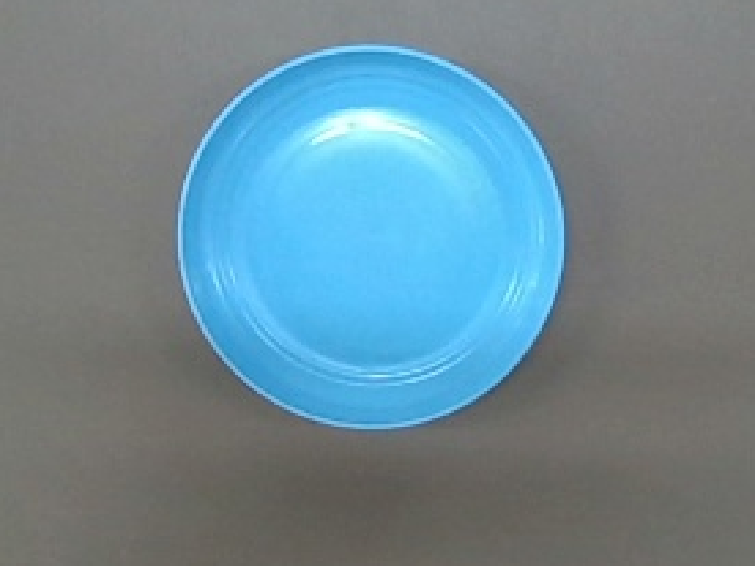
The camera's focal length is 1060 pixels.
Query: How broad is the blue plate located at (370, 239)?
Result: Roughly 19.8 centimeters.
Query: Checking: how far is the blue plate located at (370, 239) from my camera right now?
Result: Roughly 56.2 centimeters.
